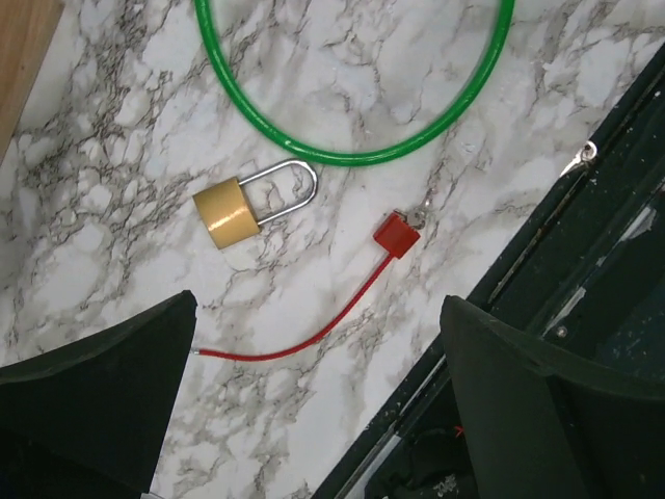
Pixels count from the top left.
For the small red plastic lock block at pixel (396, 234), the width is 1.3 in.
The breadth of the brass padlock at pixel (222, 205) is about 1.8 in.
From the viewpoint of this photo, the brass padlock at pixel (222, 205) is 14.7 in away.
Measured along its longest side, the brass padlock at pixel (222, 205) is about 4.4 in.
The real-world distance between the small red plastic lock block at pixel (396, 234) and the brass padlock at pixel (222, 205) is approximately 6.4 in.
The estimated depth of the small red plastic lock block at pixel (396, 234) from the camera is 14.8 in.
